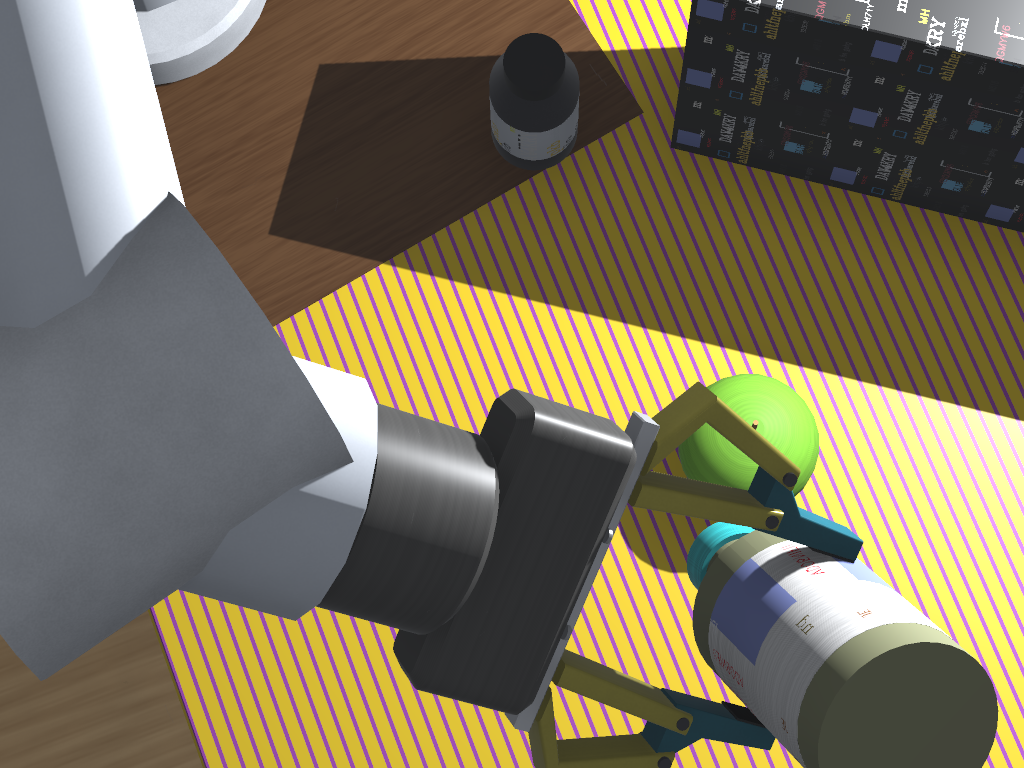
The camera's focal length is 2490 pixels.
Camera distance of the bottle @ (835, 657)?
Looks like 76.3 cm.
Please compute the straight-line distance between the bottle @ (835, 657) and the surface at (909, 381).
approx 50.0 cm
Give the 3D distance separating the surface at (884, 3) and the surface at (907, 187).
Around 17.8 cm.
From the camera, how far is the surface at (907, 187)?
It's 124.7 cm away.
